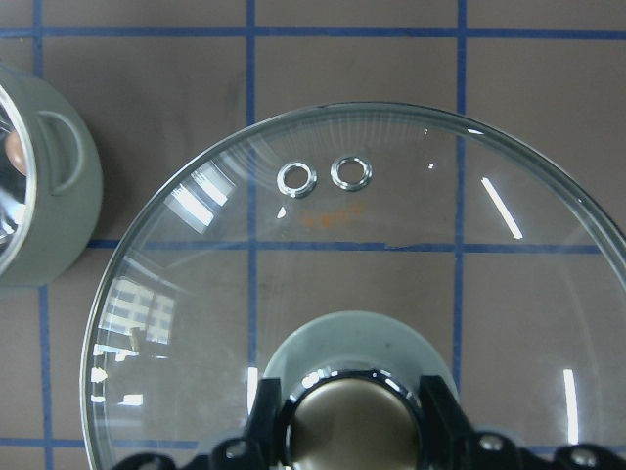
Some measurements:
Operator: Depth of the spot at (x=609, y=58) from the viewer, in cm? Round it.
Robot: 50 cm.
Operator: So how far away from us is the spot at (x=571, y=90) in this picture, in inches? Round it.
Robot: 20 in.
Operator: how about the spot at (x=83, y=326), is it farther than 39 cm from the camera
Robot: Yes.
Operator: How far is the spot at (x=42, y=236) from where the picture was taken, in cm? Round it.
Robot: 41 cm.
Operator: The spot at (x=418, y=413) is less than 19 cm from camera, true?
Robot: Yes.
